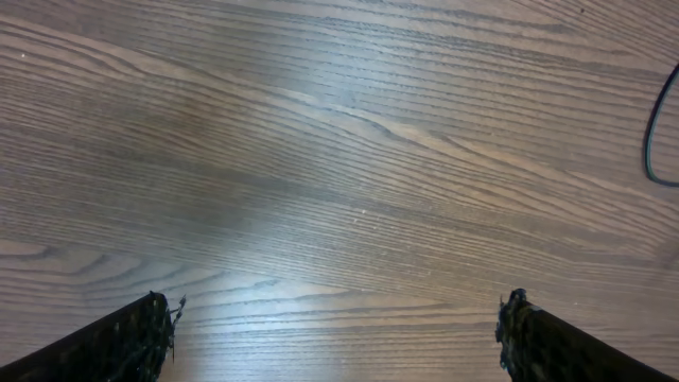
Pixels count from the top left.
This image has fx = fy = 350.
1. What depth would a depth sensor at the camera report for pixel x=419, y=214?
Roughly 32.5 cm.
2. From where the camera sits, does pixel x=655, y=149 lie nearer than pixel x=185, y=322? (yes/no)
No.
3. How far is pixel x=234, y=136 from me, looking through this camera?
Roughly 27.3 cm.
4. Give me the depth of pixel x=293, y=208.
Roughly 29.9 cm.
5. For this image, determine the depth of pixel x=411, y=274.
Roughly 34.1 cm.
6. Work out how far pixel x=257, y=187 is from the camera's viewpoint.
Roughly 28.8 cm.
